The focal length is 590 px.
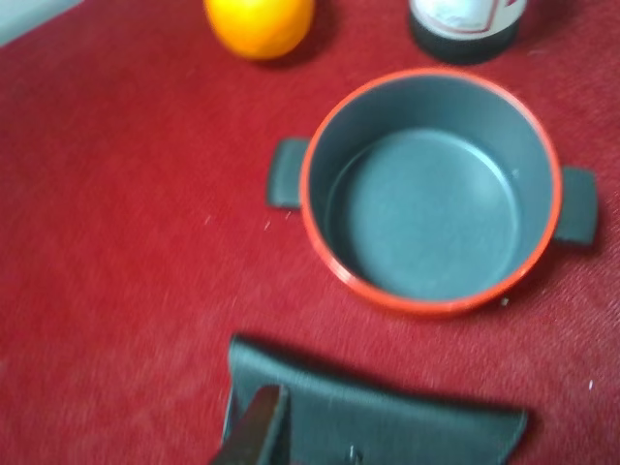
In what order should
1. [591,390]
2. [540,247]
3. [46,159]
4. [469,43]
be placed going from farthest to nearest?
1. [46,159]
2. [469,43]
3. [591,390]
4. [540,247]

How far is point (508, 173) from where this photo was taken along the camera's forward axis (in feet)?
1.276

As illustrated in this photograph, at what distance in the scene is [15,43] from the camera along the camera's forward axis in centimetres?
47.8

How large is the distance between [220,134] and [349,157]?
0.329 feet

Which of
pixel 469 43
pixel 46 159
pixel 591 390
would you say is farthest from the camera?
pixel 46 159

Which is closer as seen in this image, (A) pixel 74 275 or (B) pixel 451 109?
(B) pixel 451 109

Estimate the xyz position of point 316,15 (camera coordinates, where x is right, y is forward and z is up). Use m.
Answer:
(0.001, 0.452, 0.168)

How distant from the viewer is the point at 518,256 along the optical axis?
1.143 ft

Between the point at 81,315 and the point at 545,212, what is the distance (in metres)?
0.304

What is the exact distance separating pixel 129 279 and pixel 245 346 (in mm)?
114

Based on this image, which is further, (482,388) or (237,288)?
(237,288)

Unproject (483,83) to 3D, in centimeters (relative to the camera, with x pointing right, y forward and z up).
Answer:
(9.7, 34.2, 8.7)

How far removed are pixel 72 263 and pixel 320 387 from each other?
20.5cm

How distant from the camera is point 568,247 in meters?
0.380

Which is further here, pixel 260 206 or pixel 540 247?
pixel 260 206

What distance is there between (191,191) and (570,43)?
290mm

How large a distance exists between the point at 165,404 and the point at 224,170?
164mm

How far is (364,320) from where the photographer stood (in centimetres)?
38.1

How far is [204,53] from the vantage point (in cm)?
45.4

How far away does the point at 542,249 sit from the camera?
31.2 centimetres

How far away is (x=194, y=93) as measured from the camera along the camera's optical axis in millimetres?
445

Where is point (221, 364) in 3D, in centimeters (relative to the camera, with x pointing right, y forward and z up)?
(-6.1, 38.3, -8.4)

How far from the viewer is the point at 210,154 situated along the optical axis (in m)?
0.429
